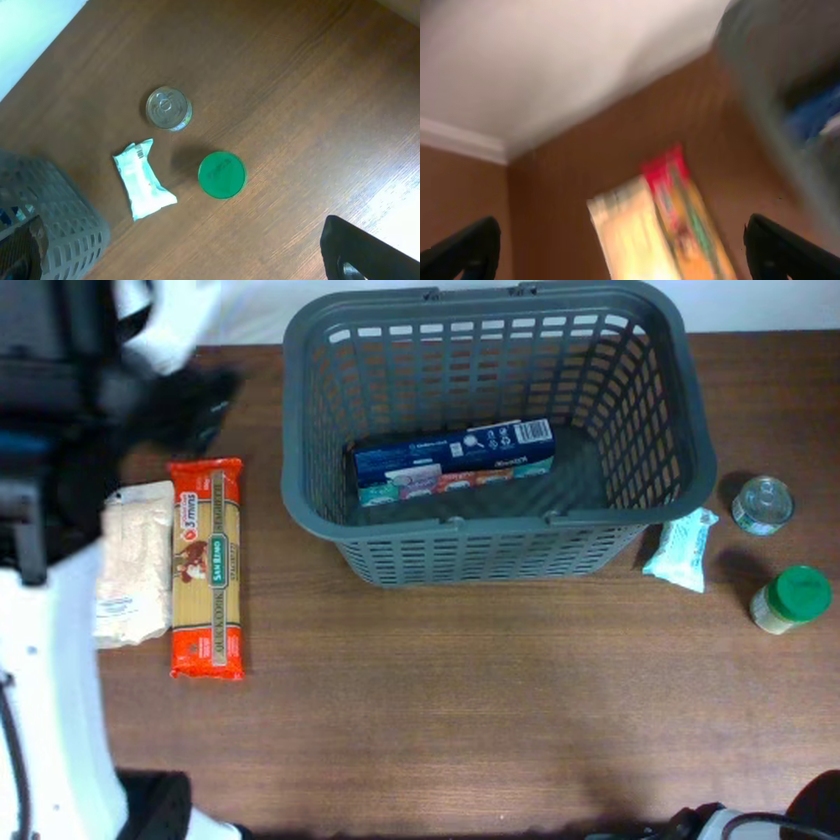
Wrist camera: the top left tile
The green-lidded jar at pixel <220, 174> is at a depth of 14.8 inches.
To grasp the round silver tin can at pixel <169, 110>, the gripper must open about 3.2 inches.
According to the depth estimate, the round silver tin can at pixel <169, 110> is 18.2 inches from the camera.
